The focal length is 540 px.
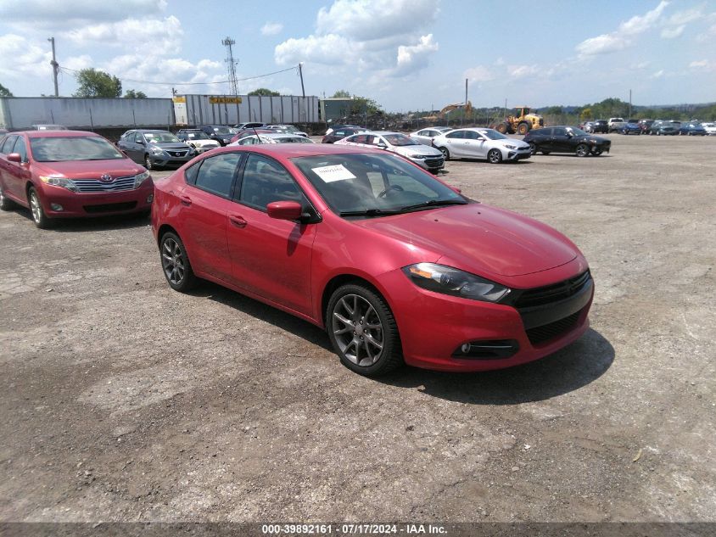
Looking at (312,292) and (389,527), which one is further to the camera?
(312,292)

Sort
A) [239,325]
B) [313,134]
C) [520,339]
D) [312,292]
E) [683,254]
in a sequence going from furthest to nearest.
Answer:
[313,134], [683,254], [239,325], [312,292], [520,339]

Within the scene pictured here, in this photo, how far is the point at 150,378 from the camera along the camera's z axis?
3.91 metres

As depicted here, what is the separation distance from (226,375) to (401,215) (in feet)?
5.83

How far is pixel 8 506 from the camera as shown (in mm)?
2626

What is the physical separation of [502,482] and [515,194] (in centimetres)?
1138

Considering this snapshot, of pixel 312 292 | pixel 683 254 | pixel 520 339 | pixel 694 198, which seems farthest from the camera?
pixel 694 198

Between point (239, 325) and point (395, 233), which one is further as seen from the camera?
point (239, 325)

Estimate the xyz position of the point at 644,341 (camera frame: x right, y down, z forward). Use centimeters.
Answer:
(237, 60, 446)

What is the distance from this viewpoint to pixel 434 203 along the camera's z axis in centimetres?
459

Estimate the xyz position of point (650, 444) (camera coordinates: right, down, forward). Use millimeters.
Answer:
(1661, 998, 3063)

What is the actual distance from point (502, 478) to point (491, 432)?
0.42 metres

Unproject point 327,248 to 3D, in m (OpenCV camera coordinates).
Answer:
(-0.22, -0.15, 3.92)

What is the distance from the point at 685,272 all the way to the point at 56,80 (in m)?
71.3

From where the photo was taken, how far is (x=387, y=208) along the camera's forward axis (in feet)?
14.0

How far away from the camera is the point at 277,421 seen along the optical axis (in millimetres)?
3336

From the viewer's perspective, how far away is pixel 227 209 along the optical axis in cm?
483

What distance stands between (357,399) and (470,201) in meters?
2.26

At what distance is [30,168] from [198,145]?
50.4 ft

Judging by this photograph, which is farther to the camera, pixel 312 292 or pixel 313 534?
pixel 312 292

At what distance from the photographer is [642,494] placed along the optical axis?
8.72ft

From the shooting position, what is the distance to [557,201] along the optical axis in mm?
12012

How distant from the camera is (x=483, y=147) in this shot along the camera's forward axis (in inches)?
926
